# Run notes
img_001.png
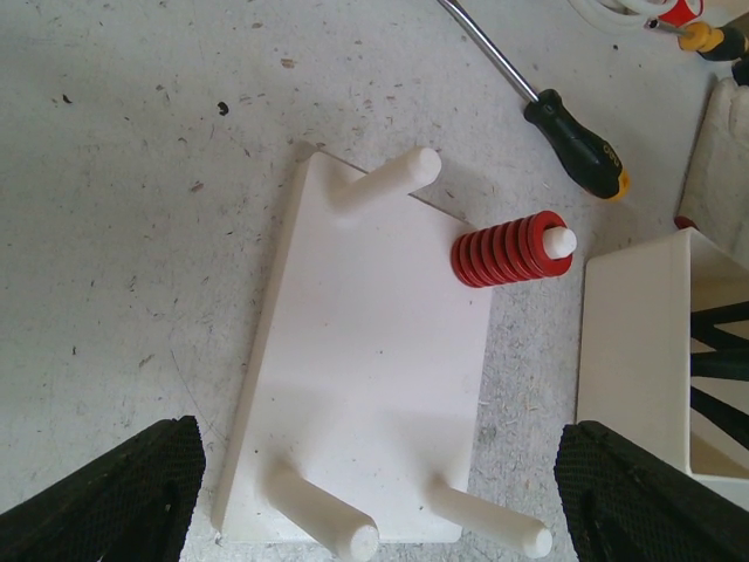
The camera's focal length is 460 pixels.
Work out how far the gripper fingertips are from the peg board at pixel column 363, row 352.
10.6 cm

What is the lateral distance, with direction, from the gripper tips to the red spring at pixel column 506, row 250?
right 5.5 cm

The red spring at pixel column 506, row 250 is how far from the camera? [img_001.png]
21.0 cm

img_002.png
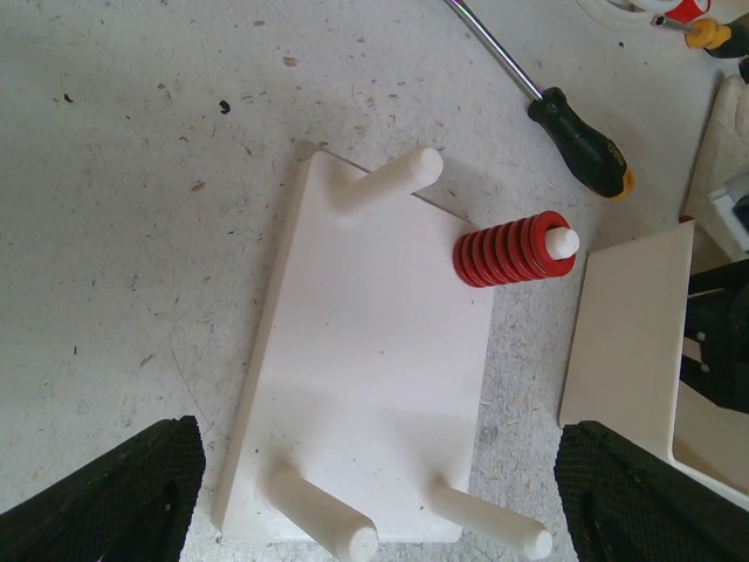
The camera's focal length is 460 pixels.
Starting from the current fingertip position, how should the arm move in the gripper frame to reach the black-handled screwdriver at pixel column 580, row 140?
right 13.0 cm, up 2.8 cm and forward 24.7 cm

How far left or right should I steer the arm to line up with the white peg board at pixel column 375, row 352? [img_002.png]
left 0.5 cm

